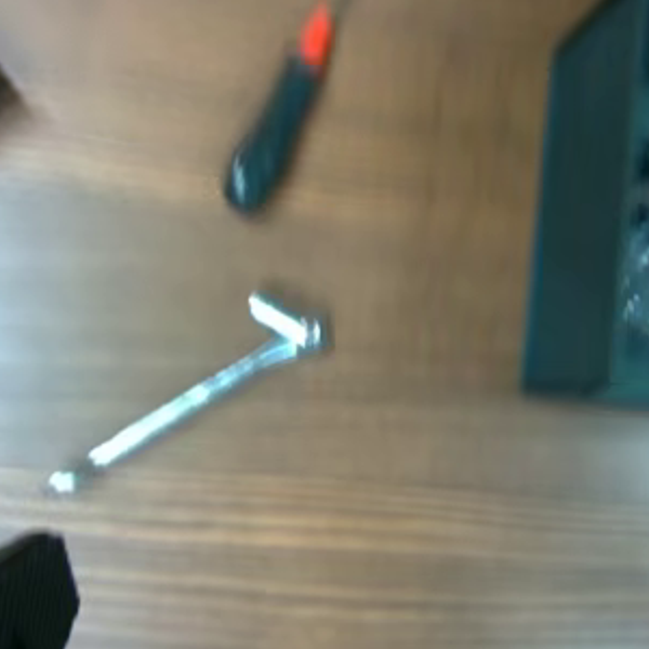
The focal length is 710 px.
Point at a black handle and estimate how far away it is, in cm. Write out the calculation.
Location: (262, 154)
Opposite edges: (236, 206), (314, 69)
Size in the image = sqrt((314 - 236)^2 + (206 - 69)^2) = 158 px
True size: about 7.2 cm
Distance = focal length * true size / size in the image = 710 * 7.2 / 158 = 32.4 cm
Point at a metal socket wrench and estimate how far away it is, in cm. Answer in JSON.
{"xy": [301, 329], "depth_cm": 30.5}
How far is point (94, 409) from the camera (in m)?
0.29
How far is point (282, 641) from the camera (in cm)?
29.9
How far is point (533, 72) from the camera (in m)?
0.36
